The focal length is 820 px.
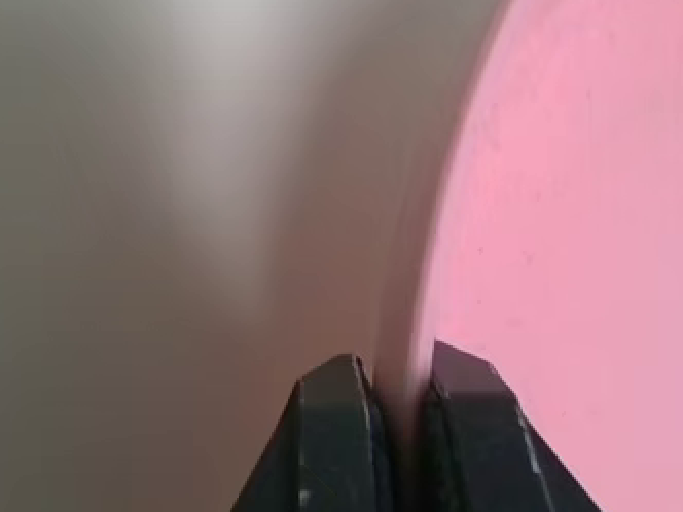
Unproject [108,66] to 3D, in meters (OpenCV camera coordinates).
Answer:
(-0.037, -0.030, 0.131)

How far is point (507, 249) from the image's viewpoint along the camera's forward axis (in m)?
0.126

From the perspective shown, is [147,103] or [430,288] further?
[147,103]

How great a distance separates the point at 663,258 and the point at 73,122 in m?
0.104

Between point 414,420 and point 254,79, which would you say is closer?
point 414,420

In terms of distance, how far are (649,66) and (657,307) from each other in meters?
0.042

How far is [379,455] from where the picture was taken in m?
0.073

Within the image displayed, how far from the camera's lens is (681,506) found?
0.146 metres

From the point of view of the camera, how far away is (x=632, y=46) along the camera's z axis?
14.7 cm

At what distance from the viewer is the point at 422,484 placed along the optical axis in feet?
0.244

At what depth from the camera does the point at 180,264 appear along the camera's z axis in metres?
0.131

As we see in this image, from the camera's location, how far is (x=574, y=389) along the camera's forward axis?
0.435 feet

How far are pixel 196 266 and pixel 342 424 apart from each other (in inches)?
2.65

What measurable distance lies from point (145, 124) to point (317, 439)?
79 millimetres

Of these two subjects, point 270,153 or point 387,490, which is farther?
point 270,153

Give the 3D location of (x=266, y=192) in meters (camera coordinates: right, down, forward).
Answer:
(-0.014, -0.011, 0.149)

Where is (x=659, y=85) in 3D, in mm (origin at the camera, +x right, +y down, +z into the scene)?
(56, -30, 151)

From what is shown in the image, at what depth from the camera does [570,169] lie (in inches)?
5.42

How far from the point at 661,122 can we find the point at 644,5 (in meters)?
0.020

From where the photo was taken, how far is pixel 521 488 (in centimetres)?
6.8
